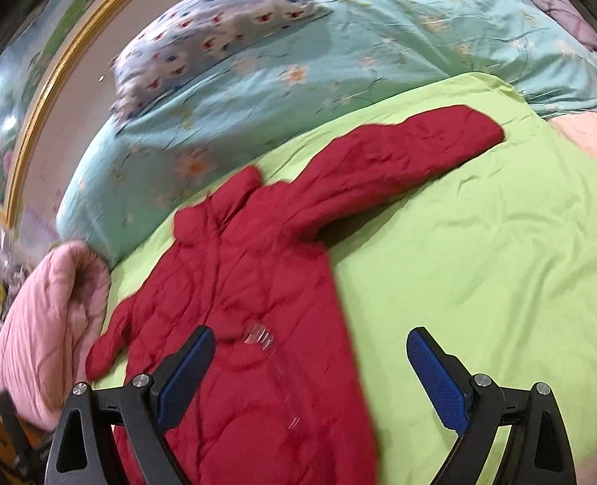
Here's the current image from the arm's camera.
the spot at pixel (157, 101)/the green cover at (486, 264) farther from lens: spot at pixel (157, 101)
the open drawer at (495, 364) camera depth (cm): can't see any open drawer
